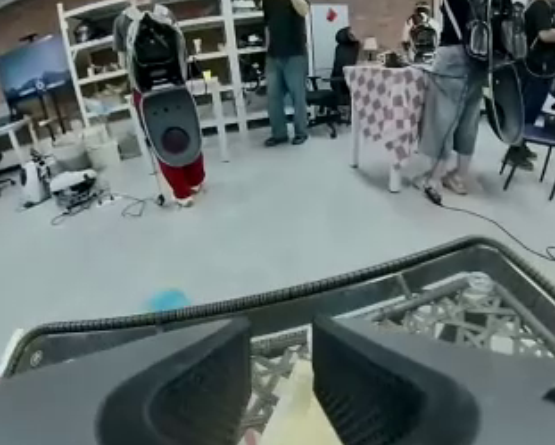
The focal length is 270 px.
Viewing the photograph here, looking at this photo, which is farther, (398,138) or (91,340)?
(398,138)

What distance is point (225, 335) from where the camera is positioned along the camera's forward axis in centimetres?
10.0

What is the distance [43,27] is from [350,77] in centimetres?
393.4

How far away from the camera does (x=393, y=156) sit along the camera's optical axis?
155.7 cm

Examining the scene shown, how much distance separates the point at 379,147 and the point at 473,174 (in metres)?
0.878

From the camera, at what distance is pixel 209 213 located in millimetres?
1710

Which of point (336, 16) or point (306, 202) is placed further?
point (336, 16)

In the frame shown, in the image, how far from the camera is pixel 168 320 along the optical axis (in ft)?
0.914

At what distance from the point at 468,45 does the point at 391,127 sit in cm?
62.1

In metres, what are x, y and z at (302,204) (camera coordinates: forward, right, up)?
(1.705, 0.159, 0.112)

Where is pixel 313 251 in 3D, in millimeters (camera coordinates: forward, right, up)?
(1348, 178, -145)

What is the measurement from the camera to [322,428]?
0.174 m

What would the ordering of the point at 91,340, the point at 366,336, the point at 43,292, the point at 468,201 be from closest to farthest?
the point at 366,336 < the point at 91,340 < the point at 43,292 < the point at 468,201

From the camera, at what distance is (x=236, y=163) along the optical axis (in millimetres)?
2369

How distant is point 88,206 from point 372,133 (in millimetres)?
2247

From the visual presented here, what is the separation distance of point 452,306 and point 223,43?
360.4cm

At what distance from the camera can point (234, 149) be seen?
270.7 cm

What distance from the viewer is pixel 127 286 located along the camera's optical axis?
1221 mm

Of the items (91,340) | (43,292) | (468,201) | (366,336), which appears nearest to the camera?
(366,336)

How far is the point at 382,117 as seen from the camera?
59.57 inches

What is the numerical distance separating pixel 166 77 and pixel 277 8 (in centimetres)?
132.6

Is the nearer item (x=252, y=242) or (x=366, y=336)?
(x=366, y=336)

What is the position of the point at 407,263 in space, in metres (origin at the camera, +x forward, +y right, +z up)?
(0.313, 0.158, -0.052)
